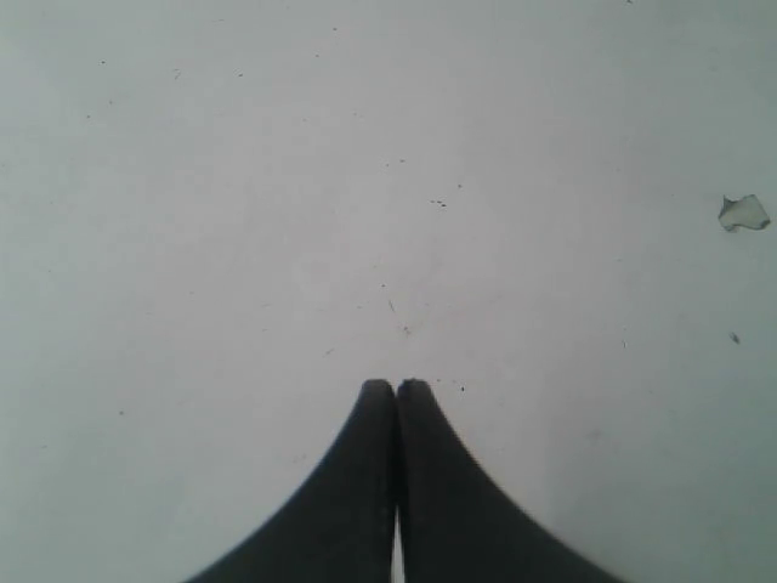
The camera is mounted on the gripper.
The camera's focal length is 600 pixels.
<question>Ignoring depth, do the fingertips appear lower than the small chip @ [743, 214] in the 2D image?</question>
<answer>Yep</answer>
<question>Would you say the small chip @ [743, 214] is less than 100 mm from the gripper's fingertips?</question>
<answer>Nope</answer>
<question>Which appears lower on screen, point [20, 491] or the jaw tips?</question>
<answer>Point [20, 491]</answer>
